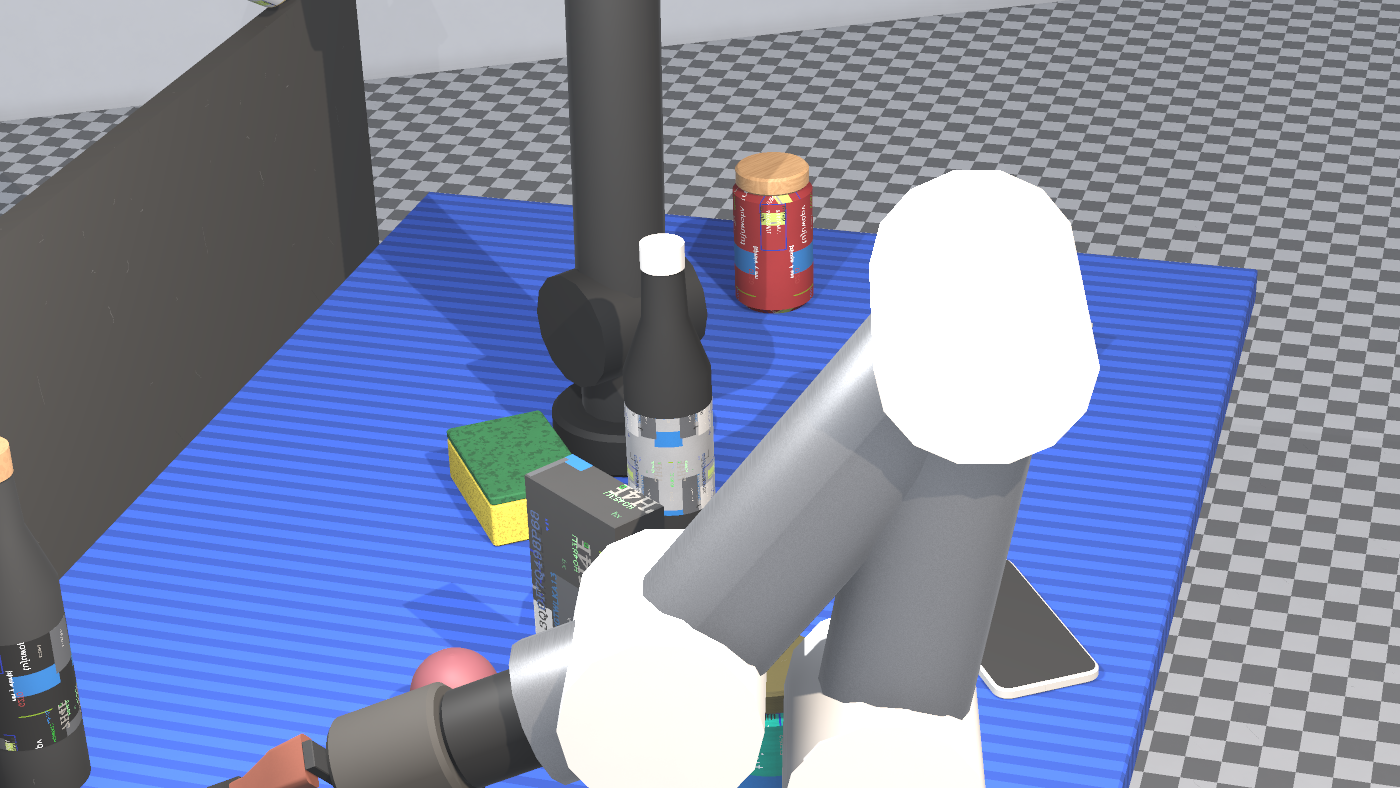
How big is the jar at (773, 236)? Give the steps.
Physical size ≈ 13.1 cm
Edge pixels: (772, 152), (774, 313)
Size in the image = √((774 − 772)² + (313 − 152)²) = 161 px
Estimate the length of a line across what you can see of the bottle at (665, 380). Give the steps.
Physical size ≈ 5.9 cm
Edge pixels: (623, 382), (711, 379)
Size in the image = √((711 − 623)² + (382 − 379)²) = 88 px
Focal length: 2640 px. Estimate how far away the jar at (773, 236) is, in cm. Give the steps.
Depth = focal length × physical size ÷ size in the image = 2640 × 13.1 ÷ 161 = 214.8 cm
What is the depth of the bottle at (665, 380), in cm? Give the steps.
Depth = focal length × physical size ÷ size in the image = 2640 × 5.9 ÷ 88 = 177.0 cm
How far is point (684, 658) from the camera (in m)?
1.283
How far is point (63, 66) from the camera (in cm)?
512.9
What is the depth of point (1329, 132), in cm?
489.1
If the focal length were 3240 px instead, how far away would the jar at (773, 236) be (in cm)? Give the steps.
Depth = focal length × physical size ÷ size in the image = 3240 × 13.1 ÷ 161 = 263.6 cm
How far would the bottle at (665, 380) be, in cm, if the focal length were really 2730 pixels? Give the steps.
Depth = focal length × physical size ÷ size in the image = 2730 × 5.9 ÷ 88 = 183.0 cm
